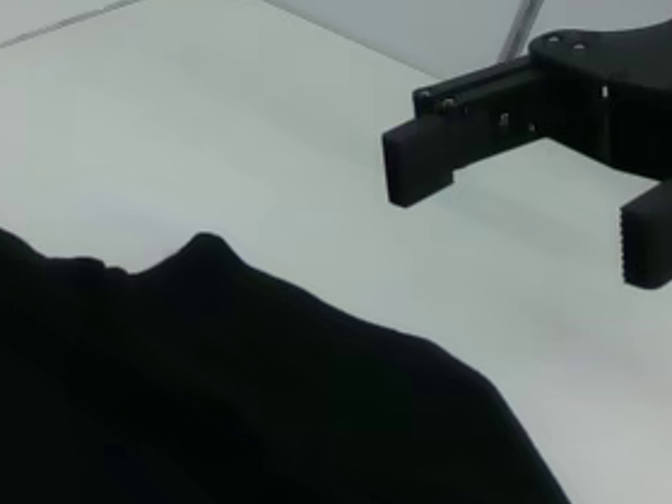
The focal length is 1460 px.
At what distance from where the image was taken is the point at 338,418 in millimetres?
499

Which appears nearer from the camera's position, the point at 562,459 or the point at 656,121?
the point at 656,121

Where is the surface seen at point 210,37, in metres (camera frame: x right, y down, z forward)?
(-0.070, -0.121, 0.820)

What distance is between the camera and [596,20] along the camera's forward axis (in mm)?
862

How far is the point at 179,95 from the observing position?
72.7 cm

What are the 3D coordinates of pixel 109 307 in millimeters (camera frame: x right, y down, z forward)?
(-78, 19, 505)

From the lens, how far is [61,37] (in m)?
0.741

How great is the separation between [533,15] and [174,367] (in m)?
0.460

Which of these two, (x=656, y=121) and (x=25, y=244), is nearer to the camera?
(x=656, y=121)

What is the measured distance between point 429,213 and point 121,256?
194mm

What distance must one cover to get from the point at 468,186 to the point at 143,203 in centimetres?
21.0

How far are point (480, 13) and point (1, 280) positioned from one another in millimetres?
460

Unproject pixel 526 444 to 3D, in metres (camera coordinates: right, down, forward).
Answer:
(0.065, 0.066, 0.517)

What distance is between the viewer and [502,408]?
1.738 ft

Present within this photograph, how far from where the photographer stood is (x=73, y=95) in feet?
2.232

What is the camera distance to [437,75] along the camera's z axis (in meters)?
0.897

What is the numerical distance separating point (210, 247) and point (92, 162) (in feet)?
0.293

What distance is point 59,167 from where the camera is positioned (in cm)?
61.0

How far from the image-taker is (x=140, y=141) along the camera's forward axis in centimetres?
66.3

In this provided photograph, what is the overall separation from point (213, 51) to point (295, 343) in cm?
31.2
